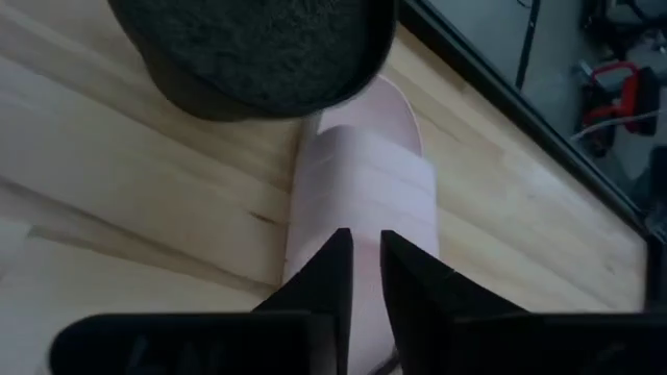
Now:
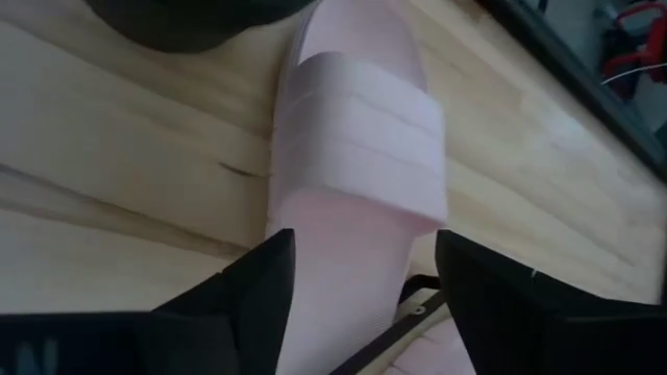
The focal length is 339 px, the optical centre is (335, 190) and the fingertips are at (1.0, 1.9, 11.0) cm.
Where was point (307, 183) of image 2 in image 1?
[326, 232]
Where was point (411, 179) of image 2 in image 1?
[409, 228]
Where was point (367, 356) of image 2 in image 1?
out of view
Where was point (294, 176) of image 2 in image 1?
[313, 225]
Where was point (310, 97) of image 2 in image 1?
[327, 161]
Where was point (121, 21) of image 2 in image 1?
[184, 101]
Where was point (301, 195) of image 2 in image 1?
[318, 240]
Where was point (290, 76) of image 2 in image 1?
[310, 142]
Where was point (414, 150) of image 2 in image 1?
[411, 204]
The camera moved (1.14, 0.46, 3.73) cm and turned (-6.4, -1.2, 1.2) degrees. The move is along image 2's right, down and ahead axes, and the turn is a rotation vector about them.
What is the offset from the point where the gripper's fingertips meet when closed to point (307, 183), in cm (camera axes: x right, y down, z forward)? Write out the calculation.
In image 1: (326, 232)
Lens distortion: small
Without the rotation = (326, 232) rotated by (6.4, 1.2, -1.2) degrees = (334, 194)
Shift in x = 334 - 307 = 27 px
Pixels from centre = 334 - 335 = -1 px
Depth = (focal length * move right - pixels from centre * move ahead) / shift = (339 * 1.14 - (-1) * 3.73) / 27 = (386.46 - (-3.73)) / 27 = 390.19 / 27 = 14.5 cm
Right of the camera = (x - centre x) * depth / focal length = (307 - 335) * 14.5 / 339 = -1.2 cm
Down from the camera = (y - centre y) * depth / focal length = (183 - 190) * 14.5 / 339 = -0.3 cm
From the fingertips = (right, down, depth) - fingertips = (-1.2, -0.3, 14.5) - (1.0, 1.9, 11.0) = (-2.2, -2.2, 3.5) cm
Would closing now pinch that exact spot? no
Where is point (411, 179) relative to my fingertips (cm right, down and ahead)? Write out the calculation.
In image 1: (409, 228)
Lens distortion: small
Without the rotation = (409, 228) rotated by (6.4, 1.2, -1.2) degrees = (416, 188)
Shift in y = 188 - 179 = 9 px, too small to triangulate
Depth by eye ~ 16.9 cm
Right of the camera = (x - centre x) * depth / focal length = (411 - 335) * 16.9 / 339 = 3.8 cm
Down from the camera = (y - centre y) * depth / focal length = (179 - 190) * 16.9 / 339 = -0.5 cm
From the fingertips = (right, down, depth) - fingertips = (3.8, -0.5, 16.9) - (1.0, 1.9, 11.0) = (2.8, -2.4, 5.9) cm
Would closing now pinch that exact spot? no
